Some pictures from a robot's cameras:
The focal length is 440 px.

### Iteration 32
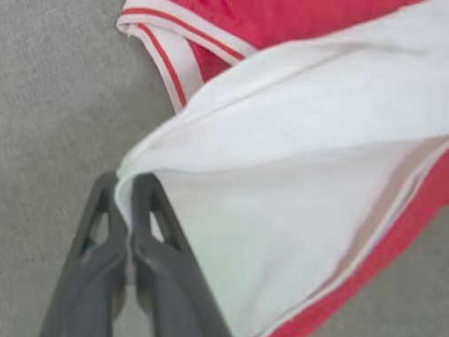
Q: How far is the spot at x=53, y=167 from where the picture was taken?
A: 24.3 cm.

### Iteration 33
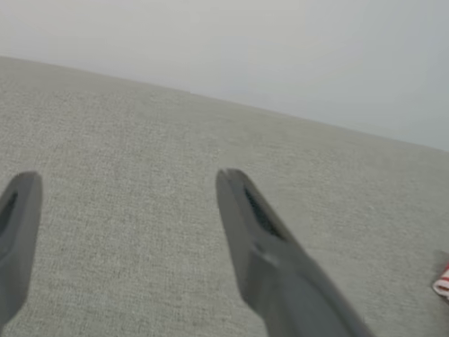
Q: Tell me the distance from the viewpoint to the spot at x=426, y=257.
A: 31.9 cm.
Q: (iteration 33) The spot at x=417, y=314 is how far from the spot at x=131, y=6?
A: 40.3 cm.
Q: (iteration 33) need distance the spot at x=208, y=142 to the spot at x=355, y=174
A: 11.7 cm.

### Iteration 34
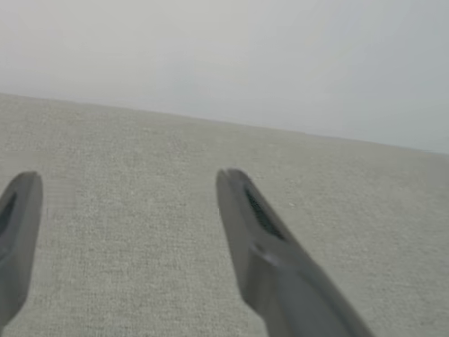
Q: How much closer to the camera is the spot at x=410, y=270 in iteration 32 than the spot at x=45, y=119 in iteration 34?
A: 14.6 cm.
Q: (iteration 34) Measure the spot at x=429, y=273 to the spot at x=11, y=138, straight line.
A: 32.3 cm.
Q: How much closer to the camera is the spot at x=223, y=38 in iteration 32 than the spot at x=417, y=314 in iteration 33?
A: 5.5 cm.
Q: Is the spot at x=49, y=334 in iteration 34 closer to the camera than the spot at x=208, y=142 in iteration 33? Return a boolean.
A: True
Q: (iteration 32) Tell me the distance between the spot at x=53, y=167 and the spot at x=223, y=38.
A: 12.0 cm.
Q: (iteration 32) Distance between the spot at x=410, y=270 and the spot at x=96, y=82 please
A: 18.6 cm.
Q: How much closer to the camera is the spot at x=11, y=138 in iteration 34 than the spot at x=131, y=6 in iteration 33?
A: 14.5 cm.
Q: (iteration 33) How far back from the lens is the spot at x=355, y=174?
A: 37.4 cm.
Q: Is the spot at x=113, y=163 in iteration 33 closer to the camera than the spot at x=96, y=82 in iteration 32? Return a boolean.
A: False
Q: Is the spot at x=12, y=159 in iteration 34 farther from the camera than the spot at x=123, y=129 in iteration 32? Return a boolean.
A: True
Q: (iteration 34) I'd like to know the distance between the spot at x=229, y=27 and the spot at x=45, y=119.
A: 28.0 cm.
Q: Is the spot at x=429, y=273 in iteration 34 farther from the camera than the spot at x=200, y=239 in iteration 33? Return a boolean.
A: True
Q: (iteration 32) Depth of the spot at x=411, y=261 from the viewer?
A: 23.2 cm.
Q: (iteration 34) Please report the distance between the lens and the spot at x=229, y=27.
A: 55.4 cm.
